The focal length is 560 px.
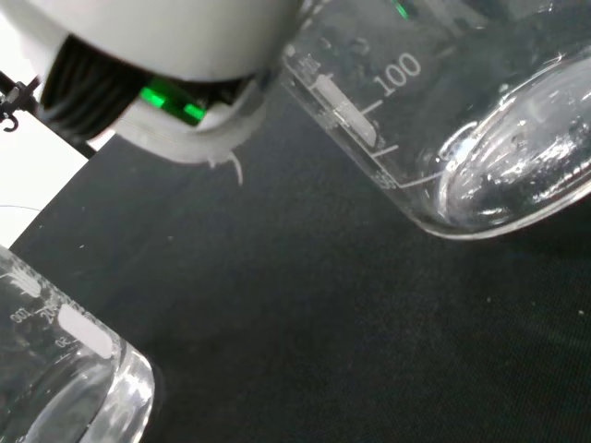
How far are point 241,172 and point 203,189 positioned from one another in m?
0.03

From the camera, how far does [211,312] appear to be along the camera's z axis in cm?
20.1

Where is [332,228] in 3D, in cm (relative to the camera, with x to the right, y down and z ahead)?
(1.2, 0.2, 19.1)

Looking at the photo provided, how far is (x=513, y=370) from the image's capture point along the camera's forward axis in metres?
0.11

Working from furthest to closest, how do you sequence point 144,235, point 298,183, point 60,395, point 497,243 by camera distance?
point 144,235 → point 298,183 → point 60,395 → point 497,243

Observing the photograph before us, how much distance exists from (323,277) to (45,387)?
0.280ft

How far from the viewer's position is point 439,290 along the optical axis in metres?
0.14

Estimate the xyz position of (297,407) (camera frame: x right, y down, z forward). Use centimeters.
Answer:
(0.0, 4.7, 14.3)

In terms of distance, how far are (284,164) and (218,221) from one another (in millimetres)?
39

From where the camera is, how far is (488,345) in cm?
12.1

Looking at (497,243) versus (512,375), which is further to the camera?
(497,243)

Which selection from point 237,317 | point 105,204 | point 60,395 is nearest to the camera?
point 60,395

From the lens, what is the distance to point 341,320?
0.511 ft

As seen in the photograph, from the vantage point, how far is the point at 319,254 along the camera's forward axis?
18.5cm

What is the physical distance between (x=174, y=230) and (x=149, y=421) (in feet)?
0.39

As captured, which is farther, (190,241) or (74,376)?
(190,241)

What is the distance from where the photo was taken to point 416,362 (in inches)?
5.12

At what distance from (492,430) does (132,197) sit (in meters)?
0.30

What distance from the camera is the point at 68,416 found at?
16.2 centimetres

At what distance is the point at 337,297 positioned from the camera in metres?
0.16

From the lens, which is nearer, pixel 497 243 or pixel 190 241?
pixel 497 243

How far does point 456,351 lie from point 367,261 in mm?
47

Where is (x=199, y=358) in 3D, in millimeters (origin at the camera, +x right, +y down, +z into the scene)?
(-32, 45, 185)
